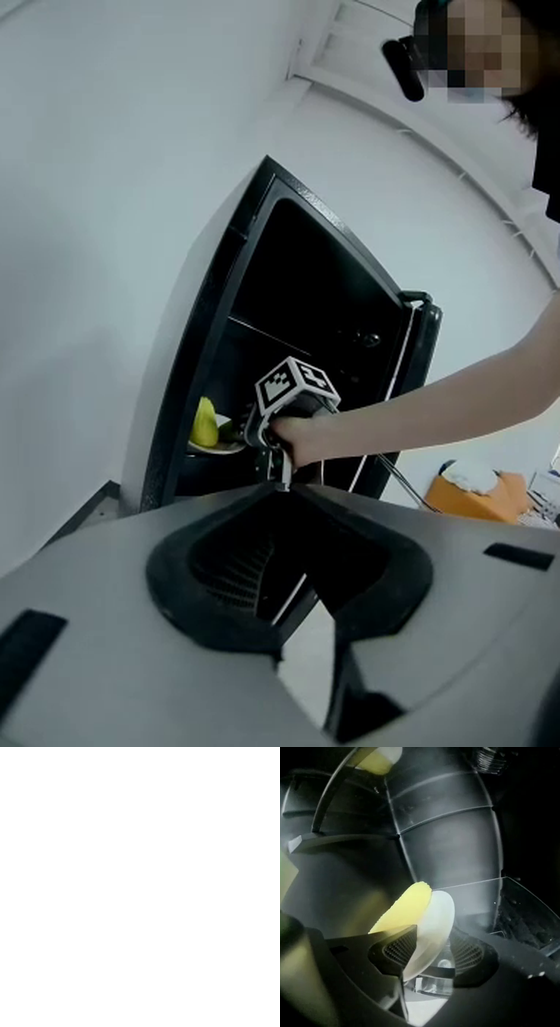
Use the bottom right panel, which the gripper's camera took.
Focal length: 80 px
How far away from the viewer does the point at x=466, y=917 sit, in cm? 28.9
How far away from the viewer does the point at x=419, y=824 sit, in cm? 20.8
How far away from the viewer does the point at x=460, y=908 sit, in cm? 27.9
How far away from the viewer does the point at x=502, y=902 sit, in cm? 19.9
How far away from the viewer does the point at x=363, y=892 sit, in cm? 14.1
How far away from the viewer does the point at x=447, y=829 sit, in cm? 19.2
